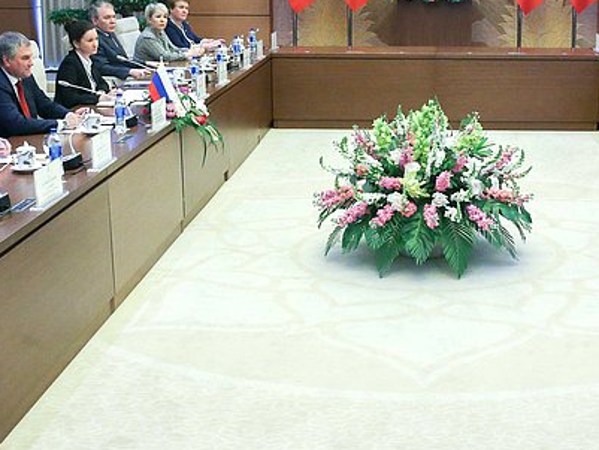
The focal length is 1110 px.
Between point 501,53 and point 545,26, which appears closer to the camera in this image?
point 501,53

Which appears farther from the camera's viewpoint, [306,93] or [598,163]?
[306,93]

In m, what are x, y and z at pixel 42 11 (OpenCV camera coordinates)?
(-2.64, -2.21, 11.75)

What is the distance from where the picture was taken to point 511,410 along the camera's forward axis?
11.6ft

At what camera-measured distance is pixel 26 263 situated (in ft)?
11.8

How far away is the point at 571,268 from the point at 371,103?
3.89 meters

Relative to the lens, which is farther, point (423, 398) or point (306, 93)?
point (306, 93)

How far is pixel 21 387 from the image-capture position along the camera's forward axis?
11.8 feet

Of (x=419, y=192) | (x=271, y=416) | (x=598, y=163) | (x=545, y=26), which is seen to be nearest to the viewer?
(x=271, y=416)

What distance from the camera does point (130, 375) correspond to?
13.0ft

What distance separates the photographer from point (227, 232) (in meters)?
5.81

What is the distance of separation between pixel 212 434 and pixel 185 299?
1.36 metres

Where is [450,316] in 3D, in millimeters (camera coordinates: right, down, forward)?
(607, 368, 4441)

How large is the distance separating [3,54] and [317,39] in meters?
5.82

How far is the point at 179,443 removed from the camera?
340 cm

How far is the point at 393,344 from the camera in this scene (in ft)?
13.6

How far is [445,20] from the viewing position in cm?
975

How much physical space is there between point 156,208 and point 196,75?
56.2 inches

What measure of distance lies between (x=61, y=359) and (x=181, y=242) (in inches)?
67.7

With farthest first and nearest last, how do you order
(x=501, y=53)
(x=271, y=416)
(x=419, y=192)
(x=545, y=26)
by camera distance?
(x=545, y=26), (x=501, y=53), (x=419, y=192), (x=271, y=416)

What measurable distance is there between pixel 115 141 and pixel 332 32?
231 inches

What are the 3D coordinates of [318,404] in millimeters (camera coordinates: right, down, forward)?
(65, 583, 3640)

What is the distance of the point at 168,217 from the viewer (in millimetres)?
5470
